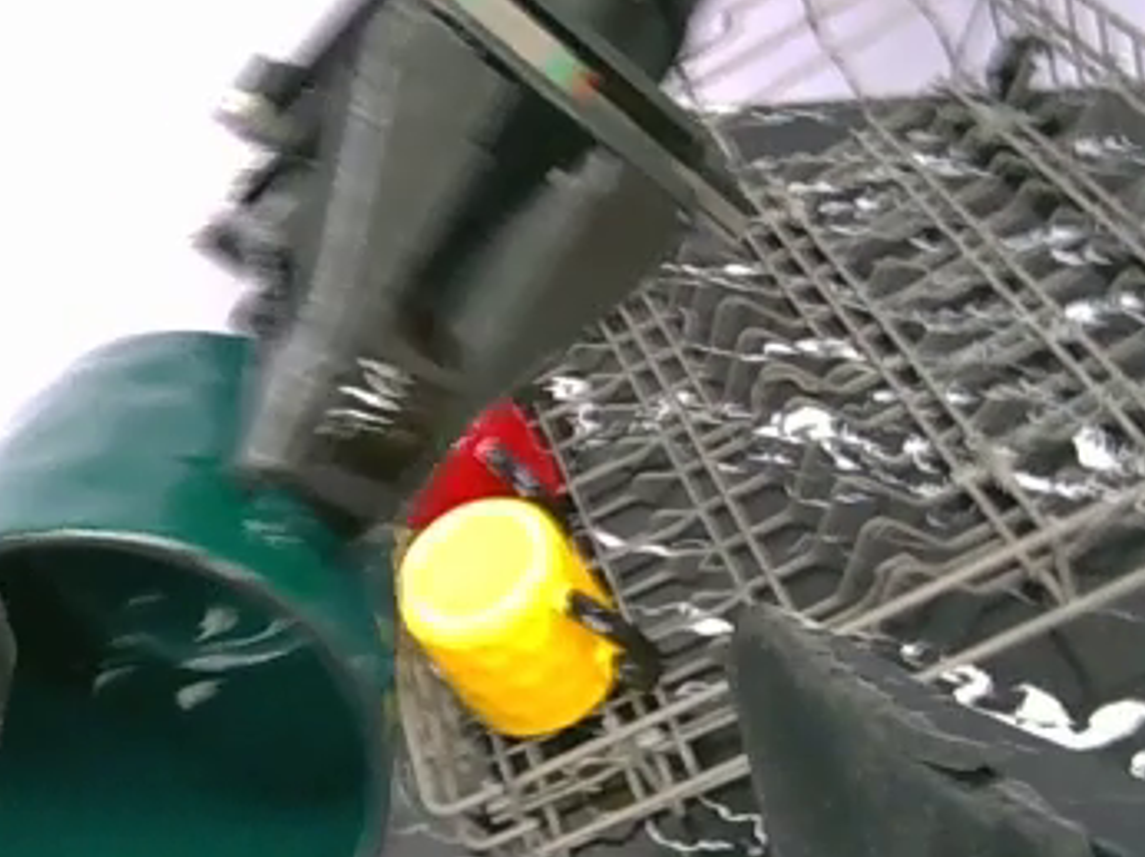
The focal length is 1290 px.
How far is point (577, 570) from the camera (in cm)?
60.0
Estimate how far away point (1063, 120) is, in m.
0.72
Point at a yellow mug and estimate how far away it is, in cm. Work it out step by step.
Pixel: (501, 597)
Opposite edges: (442, 520), (584, 715)
Size in pixels = √((584 − 442)² + (715 − 520)²) = 241 px
True size ≈ 11.5 cm
Depth = focal length × true size ÷ size in pixels = 1290 × 11.5 ÷ 241 = 61.6 cm
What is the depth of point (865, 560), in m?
0.61
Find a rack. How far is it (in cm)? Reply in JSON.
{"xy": [1047, 329], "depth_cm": 64.5}
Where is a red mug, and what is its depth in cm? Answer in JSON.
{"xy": [488, 461], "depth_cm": 65.9}
